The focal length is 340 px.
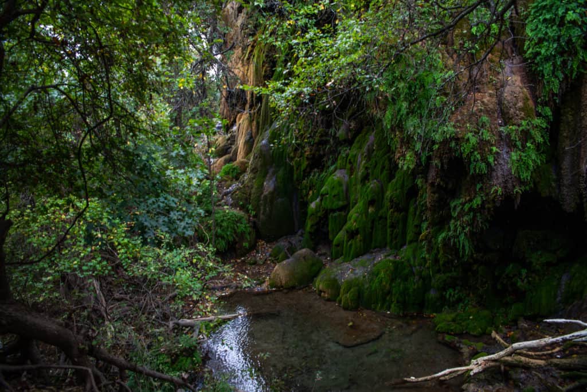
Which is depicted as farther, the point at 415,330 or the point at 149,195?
the point at 415,330

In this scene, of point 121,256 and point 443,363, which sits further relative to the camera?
point 443,363

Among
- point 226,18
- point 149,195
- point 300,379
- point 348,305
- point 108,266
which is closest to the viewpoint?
point 149,195

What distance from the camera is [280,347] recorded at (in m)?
6.38

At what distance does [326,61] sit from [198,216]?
133 inches

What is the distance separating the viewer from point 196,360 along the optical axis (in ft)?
17.4

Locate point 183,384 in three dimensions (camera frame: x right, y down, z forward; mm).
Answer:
(-1348, 2308, 4234)

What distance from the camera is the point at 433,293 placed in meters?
7.24

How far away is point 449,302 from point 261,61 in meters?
12.2

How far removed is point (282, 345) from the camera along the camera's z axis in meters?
6.43

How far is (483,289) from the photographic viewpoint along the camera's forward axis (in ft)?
21.8

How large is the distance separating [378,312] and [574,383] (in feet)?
12.1

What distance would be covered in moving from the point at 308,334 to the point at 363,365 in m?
1.50

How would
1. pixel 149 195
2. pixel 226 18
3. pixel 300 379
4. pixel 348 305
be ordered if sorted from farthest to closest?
pixel 226 18 > pixel 348 305 > pixel 300 379 > pixel 149 195

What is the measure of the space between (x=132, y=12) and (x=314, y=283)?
7958 mm

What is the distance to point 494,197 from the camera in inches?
232

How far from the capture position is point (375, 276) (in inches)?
314

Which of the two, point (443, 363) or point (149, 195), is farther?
point (443, 363)

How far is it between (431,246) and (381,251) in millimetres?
1638

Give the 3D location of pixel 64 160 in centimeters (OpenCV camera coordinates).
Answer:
(-201, -31, 303)

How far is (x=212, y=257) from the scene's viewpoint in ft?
19.3

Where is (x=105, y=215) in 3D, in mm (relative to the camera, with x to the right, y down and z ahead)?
(-2151, 223, 3953)

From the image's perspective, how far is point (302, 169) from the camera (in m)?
12.4
